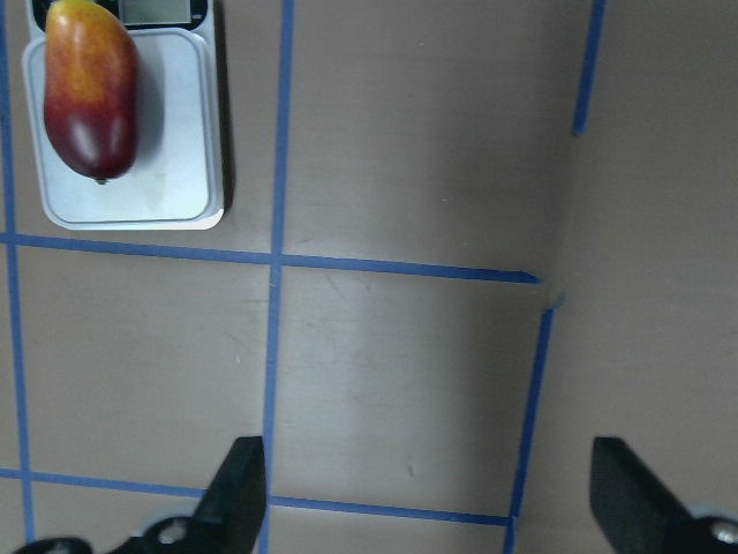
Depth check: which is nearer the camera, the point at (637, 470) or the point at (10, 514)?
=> the point at (637, 470)
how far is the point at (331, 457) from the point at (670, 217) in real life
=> roughly 36.4 centimeters
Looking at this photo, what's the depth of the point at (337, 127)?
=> roughly 44.1 centimeters
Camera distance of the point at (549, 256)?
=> roughly 45.4 centimeters
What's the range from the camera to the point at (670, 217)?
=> roughly 44.2 centimeters
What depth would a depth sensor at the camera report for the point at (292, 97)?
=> roughly 43.8 centimeters
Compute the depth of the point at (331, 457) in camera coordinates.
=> roughly 50.3 centimeters
